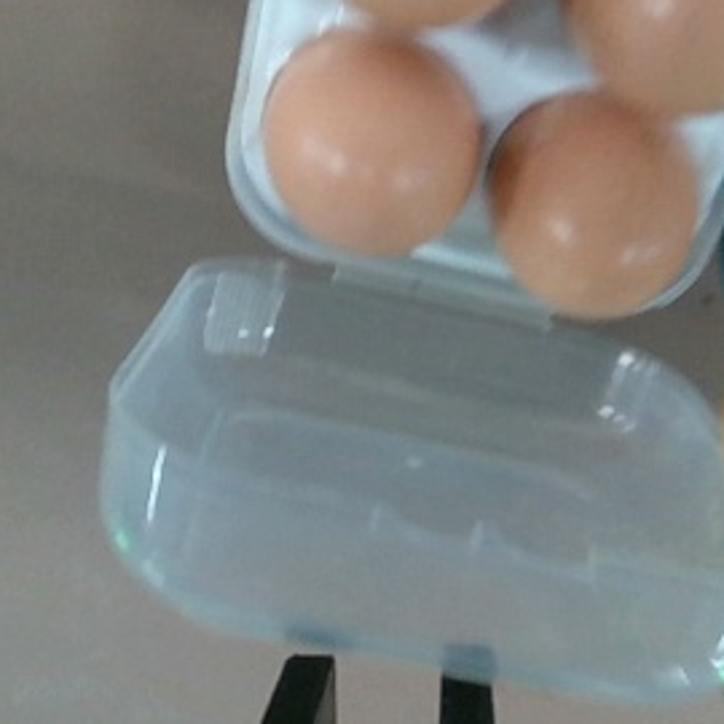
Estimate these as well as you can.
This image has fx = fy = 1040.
Operator: To grasp the smooth orange-brown egg at <593, 183>, what opening width is needed?
1. 8 cm
2. 17 cm
3. 4 cm
4. 2 cm
Robot: 3
Operator: Camera distance of the smooth orange-brown egg at <593, 183>?
1. 11 cm
2. 4 cm
3. 7 cm
4. 19 cm
Robot: 4
